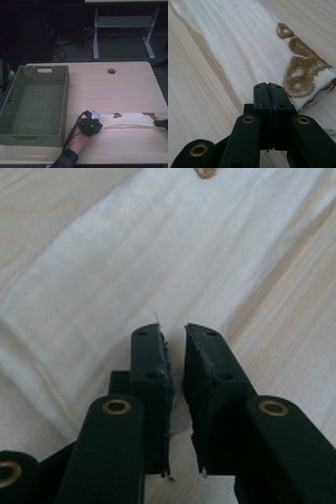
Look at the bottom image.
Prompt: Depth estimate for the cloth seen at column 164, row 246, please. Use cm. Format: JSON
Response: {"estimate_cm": 12.6}

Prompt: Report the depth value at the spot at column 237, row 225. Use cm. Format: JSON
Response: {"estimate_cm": 13.7}

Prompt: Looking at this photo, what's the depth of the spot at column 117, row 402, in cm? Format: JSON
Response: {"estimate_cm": 7.1}

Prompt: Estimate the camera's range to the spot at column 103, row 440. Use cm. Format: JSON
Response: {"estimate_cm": 6.1}

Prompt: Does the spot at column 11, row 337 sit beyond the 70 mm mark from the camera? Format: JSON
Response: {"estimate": true}

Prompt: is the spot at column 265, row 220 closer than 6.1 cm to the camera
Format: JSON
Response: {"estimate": false}

